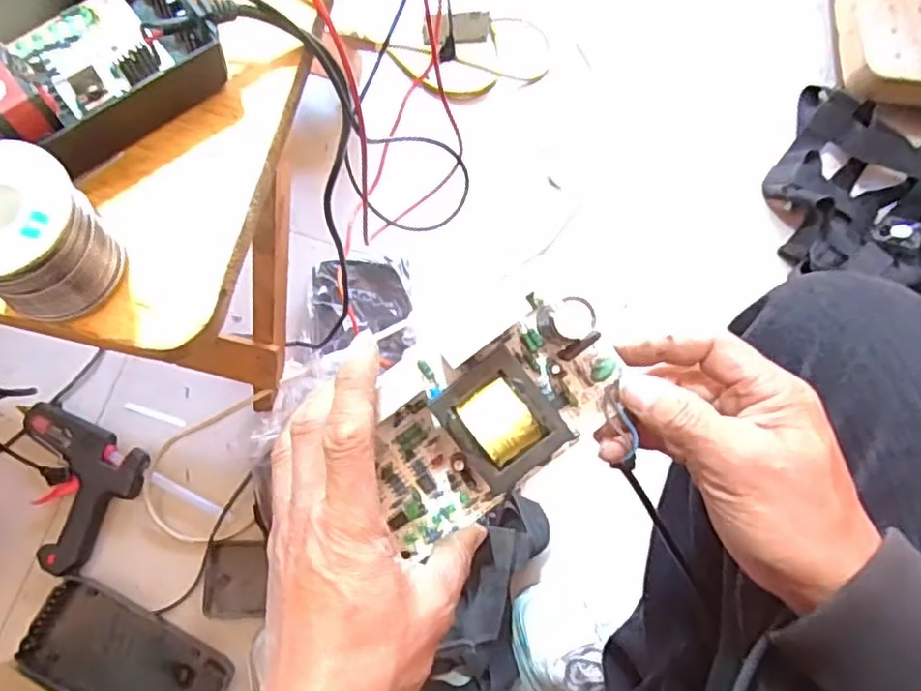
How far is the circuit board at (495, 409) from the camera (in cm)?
33.5
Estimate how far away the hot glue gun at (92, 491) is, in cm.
79.4
